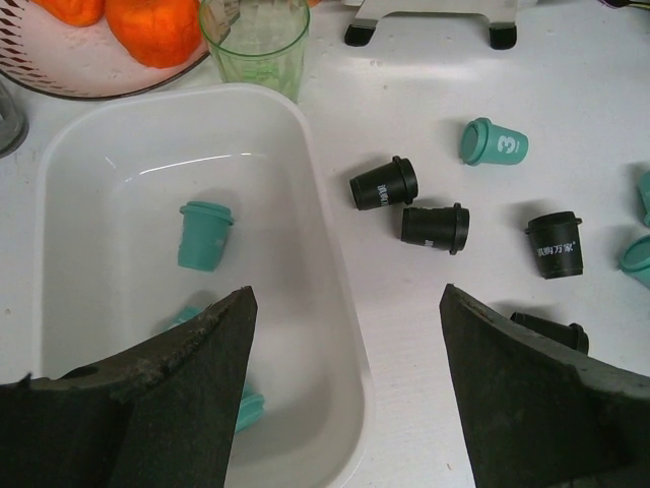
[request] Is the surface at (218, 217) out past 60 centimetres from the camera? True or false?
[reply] False
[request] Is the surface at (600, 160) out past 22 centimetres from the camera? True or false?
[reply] True
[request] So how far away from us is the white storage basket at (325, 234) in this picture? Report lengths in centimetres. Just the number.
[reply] 23.1
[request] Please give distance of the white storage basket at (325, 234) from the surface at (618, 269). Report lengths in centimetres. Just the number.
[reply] 22.5
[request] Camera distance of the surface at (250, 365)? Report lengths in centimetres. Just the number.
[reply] 25.7
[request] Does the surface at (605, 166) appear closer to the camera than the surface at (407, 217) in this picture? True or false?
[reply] False
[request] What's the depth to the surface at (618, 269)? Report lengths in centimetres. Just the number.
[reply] 29.1
